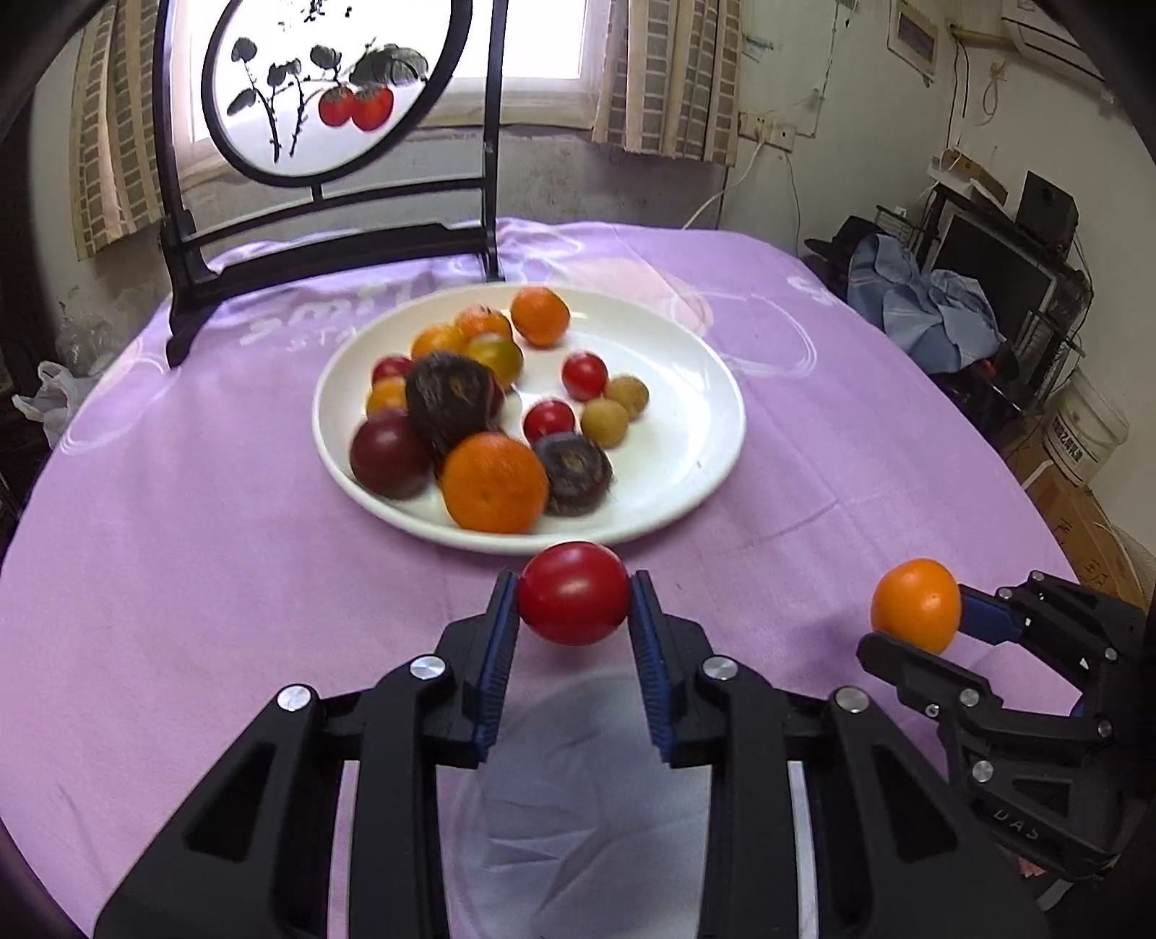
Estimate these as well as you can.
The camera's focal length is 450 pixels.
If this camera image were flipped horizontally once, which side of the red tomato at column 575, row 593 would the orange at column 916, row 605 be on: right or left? Left.
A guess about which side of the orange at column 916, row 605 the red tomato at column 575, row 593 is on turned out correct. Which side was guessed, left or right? Left.
